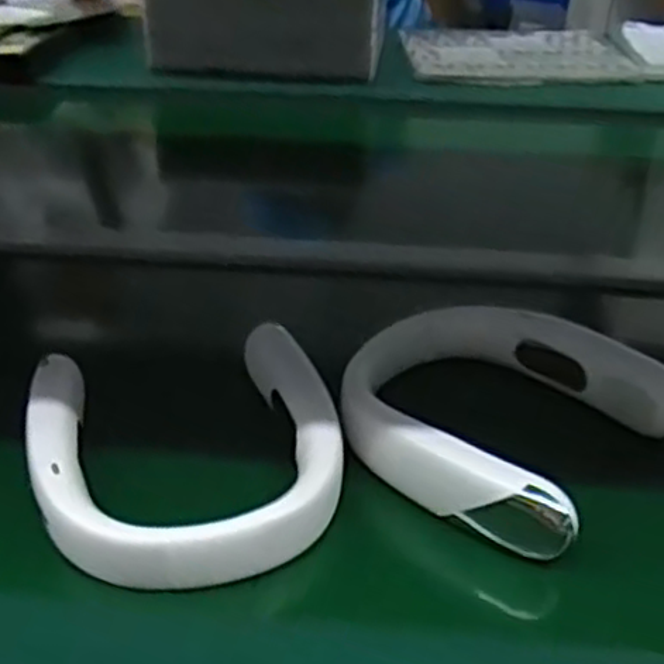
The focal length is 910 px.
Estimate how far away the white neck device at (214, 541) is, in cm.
57.6
